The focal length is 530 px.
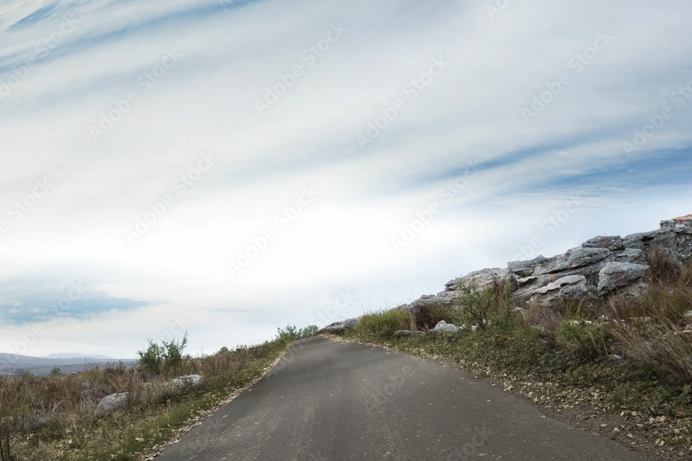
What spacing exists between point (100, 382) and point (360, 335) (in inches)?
462

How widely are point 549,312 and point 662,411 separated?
16.0ft

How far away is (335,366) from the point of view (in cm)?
1599

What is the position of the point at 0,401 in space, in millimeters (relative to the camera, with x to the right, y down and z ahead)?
(-8791, 4357, 13385)

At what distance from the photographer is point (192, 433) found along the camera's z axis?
391 inches

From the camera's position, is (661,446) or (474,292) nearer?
(661,446)

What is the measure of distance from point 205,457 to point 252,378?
9.91m

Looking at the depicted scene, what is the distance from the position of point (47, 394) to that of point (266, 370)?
23.9 ft

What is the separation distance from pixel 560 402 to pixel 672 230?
1872cm

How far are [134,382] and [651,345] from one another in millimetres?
13362

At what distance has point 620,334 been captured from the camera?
787 centimetres

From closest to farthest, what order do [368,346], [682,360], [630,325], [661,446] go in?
[661,446] → [682,360] → [630,325] → [368,346]

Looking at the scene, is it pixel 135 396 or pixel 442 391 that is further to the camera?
pixel 135 396

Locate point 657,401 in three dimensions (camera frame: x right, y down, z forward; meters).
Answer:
(3.69, 2.03, 6.21)

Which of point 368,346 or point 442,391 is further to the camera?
point 368,346

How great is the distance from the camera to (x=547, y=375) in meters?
8.50

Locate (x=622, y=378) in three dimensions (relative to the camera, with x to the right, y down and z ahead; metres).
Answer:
(3.74, 2.00, 7.09)

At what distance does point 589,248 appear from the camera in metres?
19.9

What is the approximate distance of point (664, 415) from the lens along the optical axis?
233 inches

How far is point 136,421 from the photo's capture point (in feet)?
39.3

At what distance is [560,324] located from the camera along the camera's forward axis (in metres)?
9.20

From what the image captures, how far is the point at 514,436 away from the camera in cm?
630

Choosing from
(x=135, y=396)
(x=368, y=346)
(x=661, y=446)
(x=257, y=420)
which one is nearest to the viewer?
(x=661, y=446)
